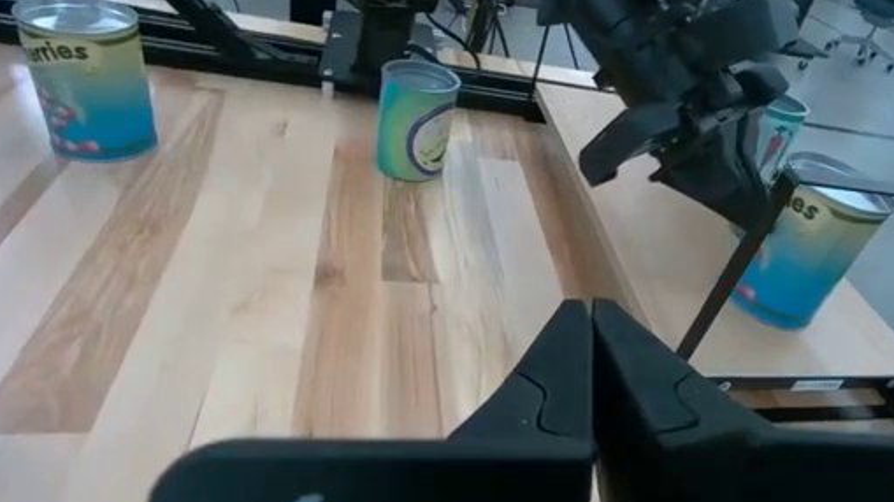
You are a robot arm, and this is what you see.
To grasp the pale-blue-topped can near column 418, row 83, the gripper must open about 56 millimeters.
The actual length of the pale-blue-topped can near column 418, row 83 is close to 103 millimeters.
